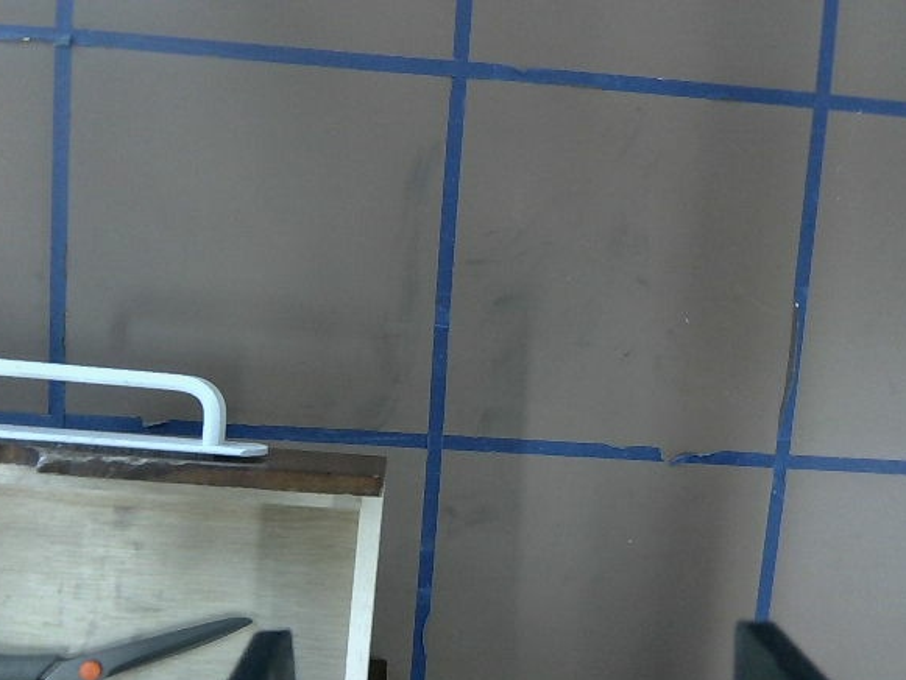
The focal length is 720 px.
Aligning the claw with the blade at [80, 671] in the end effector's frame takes 0.198m to the left and 0.105m down.
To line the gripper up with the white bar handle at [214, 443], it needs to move 0.122m to the left.
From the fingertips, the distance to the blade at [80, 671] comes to 0.291m.
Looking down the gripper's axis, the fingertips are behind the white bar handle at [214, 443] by 0.170m.
